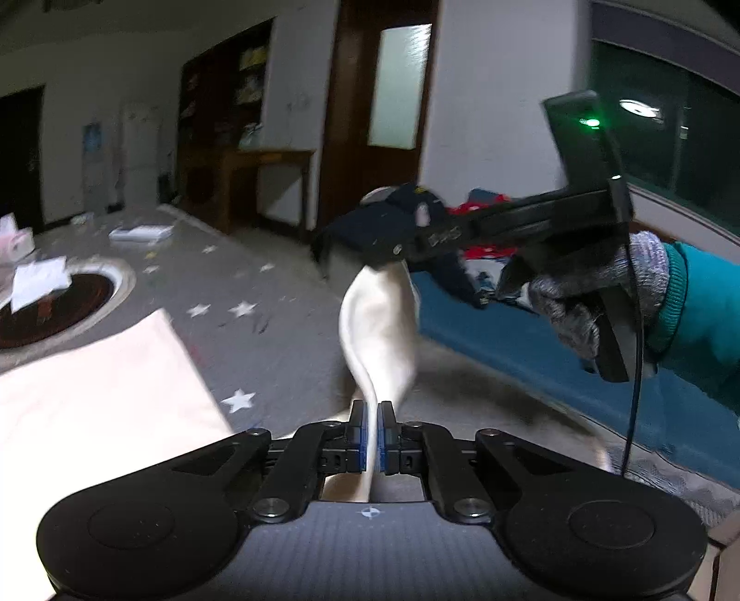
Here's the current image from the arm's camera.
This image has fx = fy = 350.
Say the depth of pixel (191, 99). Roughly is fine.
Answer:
approx. 324 cm
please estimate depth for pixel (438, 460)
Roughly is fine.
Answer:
approx. 8 cm
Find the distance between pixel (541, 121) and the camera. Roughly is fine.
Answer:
approx. 131 cm
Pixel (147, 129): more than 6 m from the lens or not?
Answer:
no
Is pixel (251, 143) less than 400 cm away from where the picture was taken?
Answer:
yes
